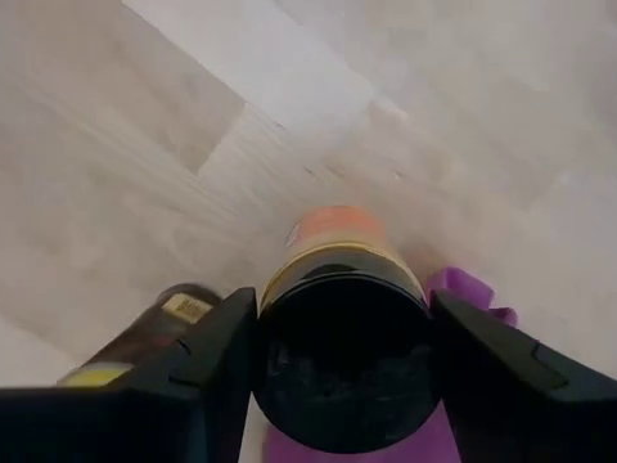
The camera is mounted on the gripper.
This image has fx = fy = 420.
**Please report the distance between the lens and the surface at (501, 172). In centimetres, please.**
22.2 centimetres.

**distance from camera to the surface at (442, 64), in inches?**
8.4 inches.

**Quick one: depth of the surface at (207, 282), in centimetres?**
24.1 centimetres.

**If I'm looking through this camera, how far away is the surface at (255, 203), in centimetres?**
23.1 centimetres.

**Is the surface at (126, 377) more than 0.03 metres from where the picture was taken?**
Yes.

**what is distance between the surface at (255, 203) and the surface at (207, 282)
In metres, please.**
0.054 metres.

